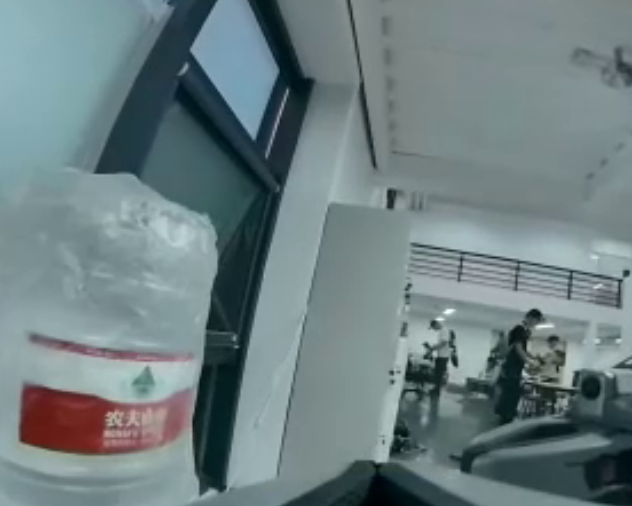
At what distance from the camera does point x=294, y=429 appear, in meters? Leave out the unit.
1.48

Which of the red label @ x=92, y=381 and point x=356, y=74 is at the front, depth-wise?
red label @ x=92, y=381

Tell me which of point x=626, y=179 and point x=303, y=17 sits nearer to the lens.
point x=303, y=17

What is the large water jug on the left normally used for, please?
It is normally used for storing and supplying drinking water.

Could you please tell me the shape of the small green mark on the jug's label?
Roughly triangular

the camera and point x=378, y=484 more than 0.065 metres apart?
yes

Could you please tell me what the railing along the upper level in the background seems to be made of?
Dark metal

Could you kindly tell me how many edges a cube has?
Twelve edges

